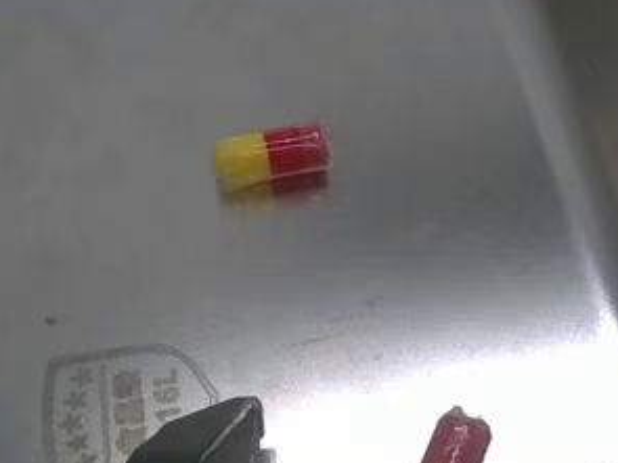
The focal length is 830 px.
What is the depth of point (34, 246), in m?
0.128
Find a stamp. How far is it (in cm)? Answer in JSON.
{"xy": [105, 397], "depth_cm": 11.7}
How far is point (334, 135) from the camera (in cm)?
14.0
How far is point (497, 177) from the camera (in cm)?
13.4
